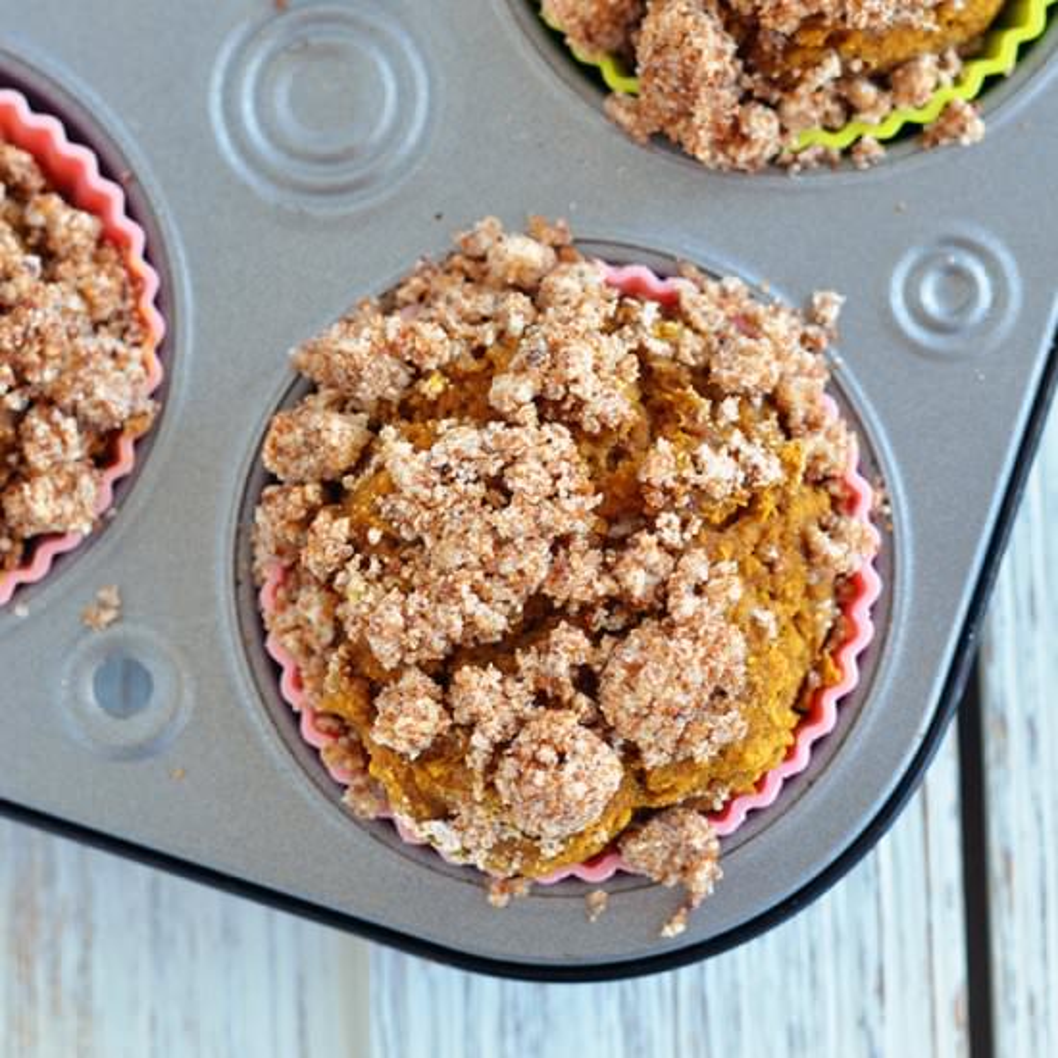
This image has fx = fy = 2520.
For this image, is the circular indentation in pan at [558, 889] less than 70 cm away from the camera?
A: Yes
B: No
A
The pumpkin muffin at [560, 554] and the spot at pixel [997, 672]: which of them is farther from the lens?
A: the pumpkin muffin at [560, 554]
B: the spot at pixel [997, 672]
B
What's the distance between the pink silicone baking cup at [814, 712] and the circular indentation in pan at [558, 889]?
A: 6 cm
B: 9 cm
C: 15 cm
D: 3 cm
D
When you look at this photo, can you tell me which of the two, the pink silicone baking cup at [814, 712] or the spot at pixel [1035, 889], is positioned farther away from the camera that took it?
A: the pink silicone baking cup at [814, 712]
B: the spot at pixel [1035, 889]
B
